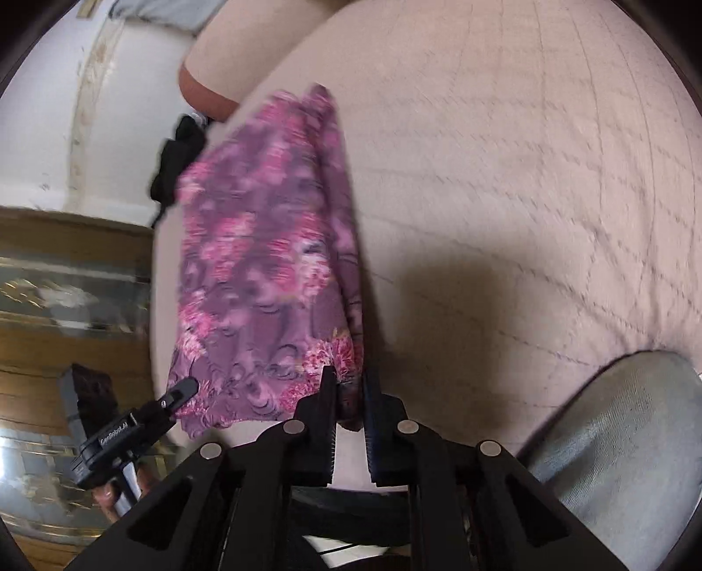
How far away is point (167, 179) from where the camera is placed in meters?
0.611

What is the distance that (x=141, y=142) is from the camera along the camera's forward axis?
2.590 ft

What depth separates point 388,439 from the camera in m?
0.069

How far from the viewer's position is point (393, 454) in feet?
0.211

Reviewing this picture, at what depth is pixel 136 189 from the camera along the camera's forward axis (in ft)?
3.435

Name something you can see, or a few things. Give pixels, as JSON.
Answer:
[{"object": "beige quilted bed cover", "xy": [527, 176]}]

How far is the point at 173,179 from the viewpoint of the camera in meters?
0.620
